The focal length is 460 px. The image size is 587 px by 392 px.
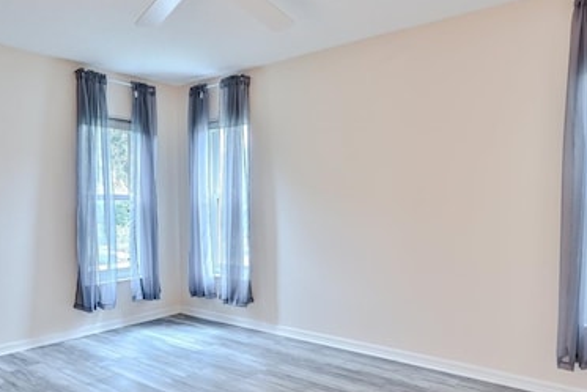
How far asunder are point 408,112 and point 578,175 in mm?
1291

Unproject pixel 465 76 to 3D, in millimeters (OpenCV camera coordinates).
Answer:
(1241, -862, 3367)

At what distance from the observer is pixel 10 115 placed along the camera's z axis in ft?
12.9

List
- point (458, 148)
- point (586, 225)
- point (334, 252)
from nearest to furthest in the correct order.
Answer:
point (586, 225), point (458, 148), point (334, 252)

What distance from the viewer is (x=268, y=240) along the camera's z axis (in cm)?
454

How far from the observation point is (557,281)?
9.77ft

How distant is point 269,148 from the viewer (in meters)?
4.52

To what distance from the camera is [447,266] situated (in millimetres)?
3436

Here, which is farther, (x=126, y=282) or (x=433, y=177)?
(x=126, y=282)

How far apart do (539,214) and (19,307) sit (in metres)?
4.19

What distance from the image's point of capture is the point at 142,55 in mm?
4172

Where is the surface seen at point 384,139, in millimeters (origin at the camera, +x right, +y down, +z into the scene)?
(741, -457, 3765)

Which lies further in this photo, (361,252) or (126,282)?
(126,282)

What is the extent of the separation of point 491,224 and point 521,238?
0.70 feet

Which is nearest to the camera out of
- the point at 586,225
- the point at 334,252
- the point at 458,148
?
the point at 586,225

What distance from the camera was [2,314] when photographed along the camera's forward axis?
3872 mm

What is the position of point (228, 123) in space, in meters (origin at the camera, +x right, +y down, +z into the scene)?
(-0.65, -0.73, 4.67)

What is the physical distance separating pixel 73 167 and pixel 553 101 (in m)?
4.00

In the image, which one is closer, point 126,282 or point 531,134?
point 531,134

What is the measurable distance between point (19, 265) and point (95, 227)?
0.69 meters

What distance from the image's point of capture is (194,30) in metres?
3.57

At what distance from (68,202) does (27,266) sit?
672 millimetres

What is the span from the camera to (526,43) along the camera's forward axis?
10.2 feet
